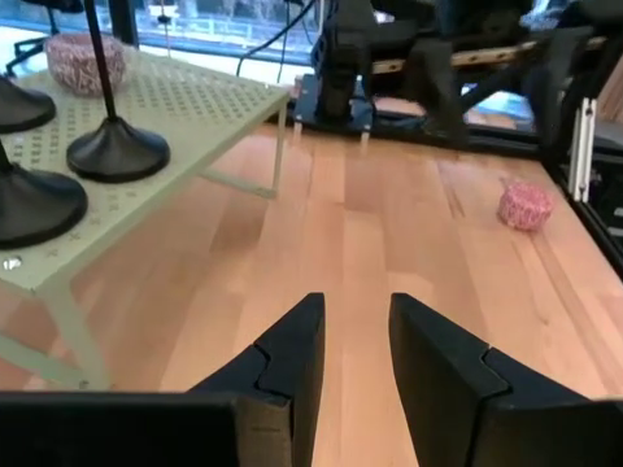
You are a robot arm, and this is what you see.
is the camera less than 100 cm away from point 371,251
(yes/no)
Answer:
yes
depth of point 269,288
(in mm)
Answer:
~415 mm
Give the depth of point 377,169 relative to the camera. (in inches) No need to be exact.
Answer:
~24 in
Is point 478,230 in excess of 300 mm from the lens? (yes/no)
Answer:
yes
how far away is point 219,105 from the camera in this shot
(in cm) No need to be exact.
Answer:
~40 cm
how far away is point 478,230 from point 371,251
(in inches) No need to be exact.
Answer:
~6 in
